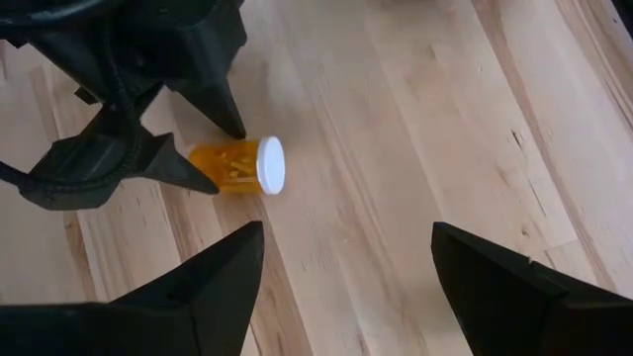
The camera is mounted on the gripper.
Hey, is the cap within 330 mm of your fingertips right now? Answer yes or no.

yes

